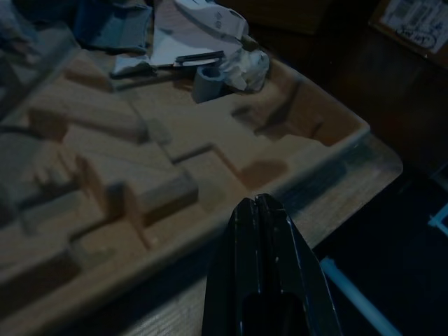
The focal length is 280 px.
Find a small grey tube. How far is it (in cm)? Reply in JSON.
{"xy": [208, 83], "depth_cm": 26.5}
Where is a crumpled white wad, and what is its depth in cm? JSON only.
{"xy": [245, 66], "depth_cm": 27.6}
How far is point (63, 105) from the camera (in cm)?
19.2
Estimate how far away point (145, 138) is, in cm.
20.4
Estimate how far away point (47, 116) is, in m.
0.192
